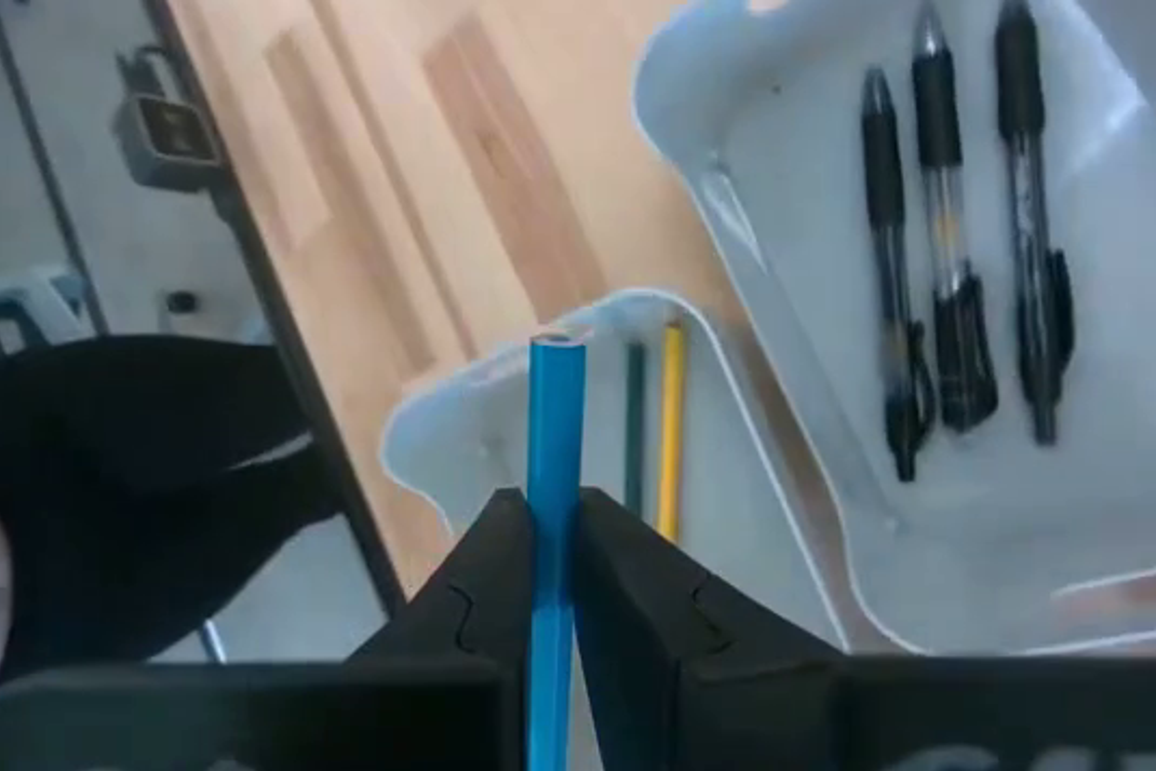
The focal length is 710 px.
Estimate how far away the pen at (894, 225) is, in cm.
24.9
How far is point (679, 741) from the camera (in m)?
0.07
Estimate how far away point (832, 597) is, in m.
0.27
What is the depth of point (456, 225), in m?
0.35
